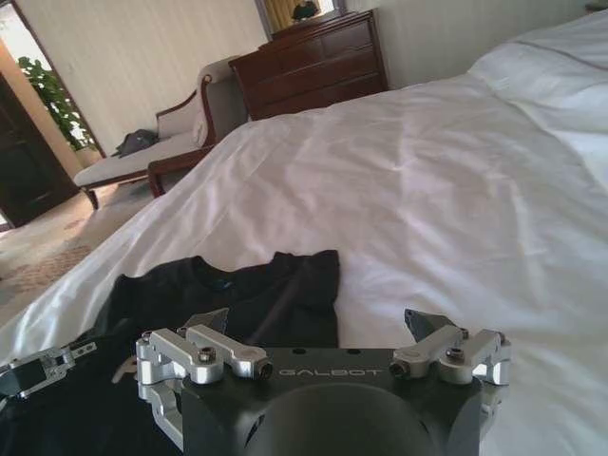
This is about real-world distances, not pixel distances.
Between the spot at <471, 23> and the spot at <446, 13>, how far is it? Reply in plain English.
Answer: The spot at <446, 13> and the spot at <471, 23> are 20 cm apart.
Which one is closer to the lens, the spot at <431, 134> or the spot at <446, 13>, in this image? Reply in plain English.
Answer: The spot at <431, 134> and the spot at <446, 13> differ in depth, and the closer of them is the spot at <431, 134>.
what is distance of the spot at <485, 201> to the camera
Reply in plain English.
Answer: The camera is separated from the spot at <485, 201> by 55 cm.
